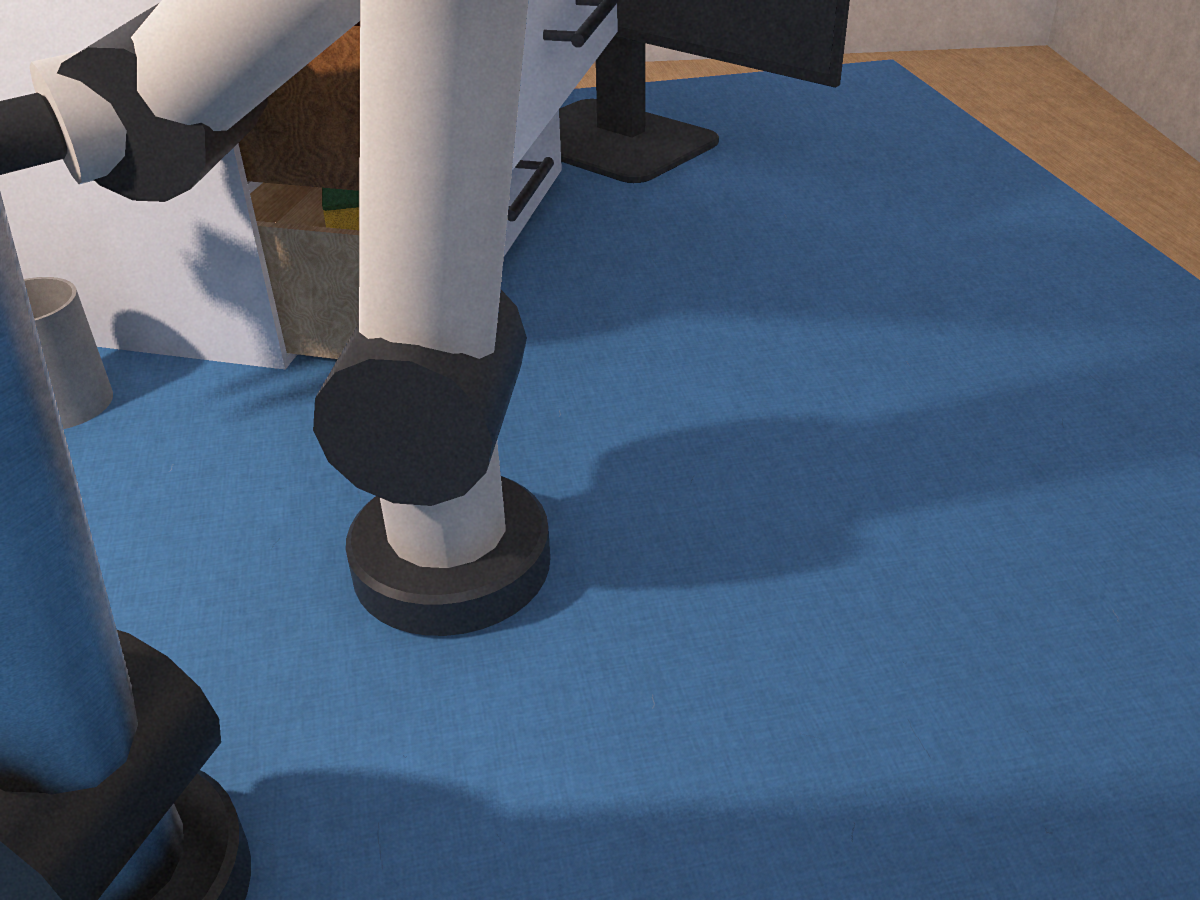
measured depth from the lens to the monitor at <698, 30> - 113.5 centimetres
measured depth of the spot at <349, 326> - 88.0 centimetres
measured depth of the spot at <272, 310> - 87.4 centimetres
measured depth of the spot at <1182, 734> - 59.2 centimetres
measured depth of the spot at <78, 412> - 84.3 centimetres
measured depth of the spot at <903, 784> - 57.0 centimetres
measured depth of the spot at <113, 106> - 65.6 centimetres
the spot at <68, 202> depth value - 85.5 centimetres
